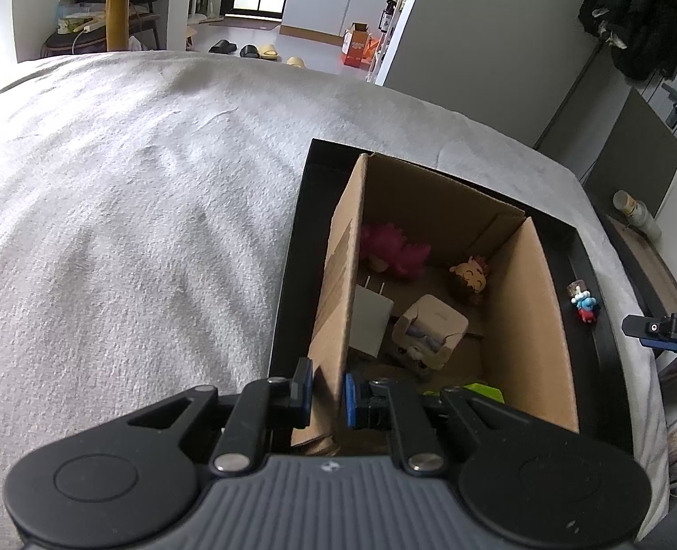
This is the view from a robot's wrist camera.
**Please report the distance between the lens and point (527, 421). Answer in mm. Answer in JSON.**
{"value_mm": 68}

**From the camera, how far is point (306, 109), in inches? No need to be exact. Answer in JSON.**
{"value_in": 19}

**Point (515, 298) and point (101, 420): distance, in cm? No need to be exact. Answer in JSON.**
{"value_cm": 33}

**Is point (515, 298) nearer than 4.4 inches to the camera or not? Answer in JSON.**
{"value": false}

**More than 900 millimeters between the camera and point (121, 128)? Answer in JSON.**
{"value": false}

